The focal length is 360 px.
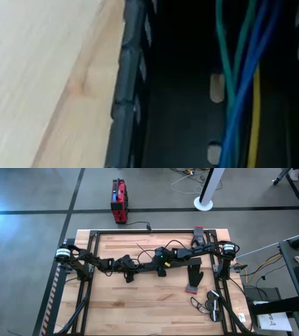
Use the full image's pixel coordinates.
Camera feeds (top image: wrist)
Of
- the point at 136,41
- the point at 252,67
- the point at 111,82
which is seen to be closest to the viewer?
the point at 136,41

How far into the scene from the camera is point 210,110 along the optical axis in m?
0.112

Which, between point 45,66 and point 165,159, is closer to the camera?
point 165,159

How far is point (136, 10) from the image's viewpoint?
91mm

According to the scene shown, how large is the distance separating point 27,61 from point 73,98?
0.027m

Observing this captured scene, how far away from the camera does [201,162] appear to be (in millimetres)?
105

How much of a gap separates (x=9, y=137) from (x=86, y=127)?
1.05 inches

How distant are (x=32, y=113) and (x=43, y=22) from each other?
4.2cm

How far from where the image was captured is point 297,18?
11.0cm

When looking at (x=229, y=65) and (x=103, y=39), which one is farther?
(x=103, y=39)

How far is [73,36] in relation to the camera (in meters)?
0.149

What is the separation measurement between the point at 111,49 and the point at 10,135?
4.8 cm

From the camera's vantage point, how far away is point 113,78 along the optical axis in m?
0.135

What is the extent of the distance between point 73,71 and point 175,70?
0.042m

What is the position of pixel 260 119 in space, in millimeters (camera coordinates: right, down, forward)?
(34, 11, 107)

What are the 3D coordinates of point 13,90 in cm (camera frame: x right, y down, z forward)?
(-5.0, 0.3, 13.7)

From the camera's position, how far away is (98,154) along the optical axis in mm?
119

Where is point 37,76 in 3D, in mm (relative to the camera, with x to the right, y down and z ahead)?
(-42, -3, 140)

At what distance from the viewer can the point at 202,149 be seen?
10.7 cm

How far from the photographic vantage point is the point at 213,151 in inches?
4.19

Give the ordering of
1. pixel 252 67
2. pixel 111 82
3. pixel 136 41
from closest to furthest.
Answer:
pixel 136 41
pixel 252 67
pixel 111 82

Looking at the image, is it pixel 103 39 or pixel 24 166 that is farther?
pixel 103 39
